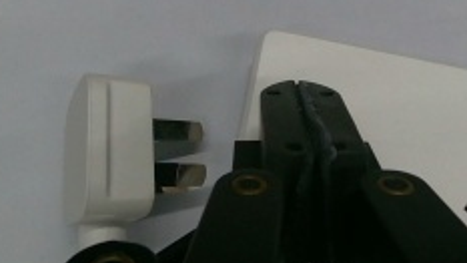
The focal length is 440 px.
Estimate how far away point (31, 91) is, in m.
0.137
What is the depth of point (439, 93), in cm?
12.3
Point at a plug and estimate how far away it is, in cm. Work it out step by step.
Position in the image: (117, 139)
Edge pixels: (135, 83), (135, 219)
Size in the image = 219 - 83 = 136 px
Physical size ≈ 3.3 cm
Distance from the camera = focal length × physical size / size in the image = 440 × 3.3 / 136 = 10.7 cm
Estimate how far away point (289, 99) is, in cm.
9.6
